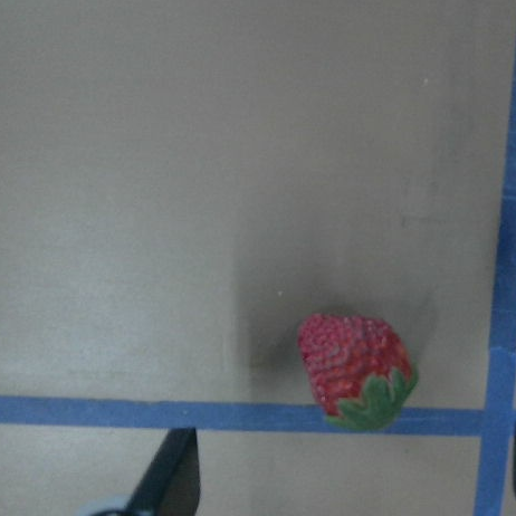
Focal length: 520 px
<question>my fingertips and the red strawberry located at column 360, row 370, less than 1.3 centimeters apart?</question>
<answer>No.</answer>
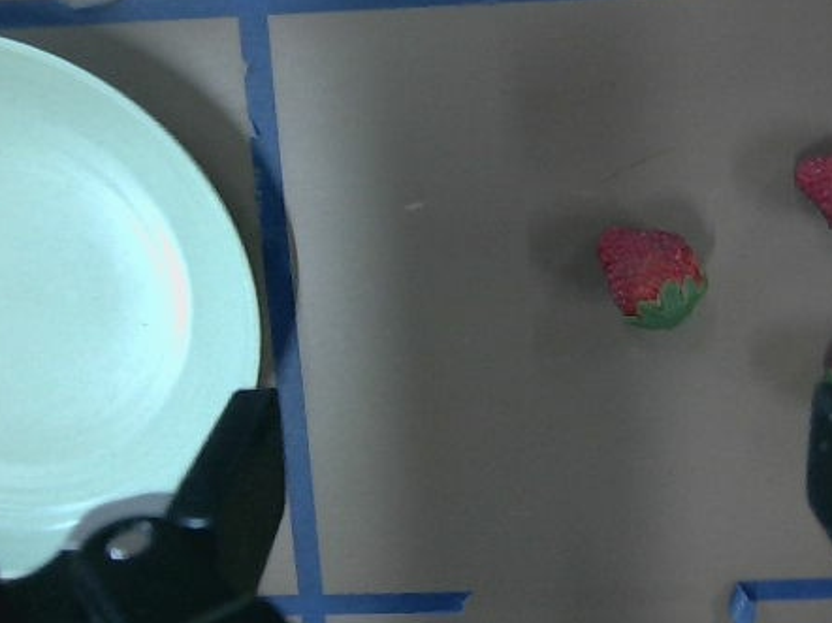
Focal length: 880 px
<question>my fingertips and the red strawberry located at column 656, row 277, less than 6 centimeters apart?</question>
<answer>No.</answer>
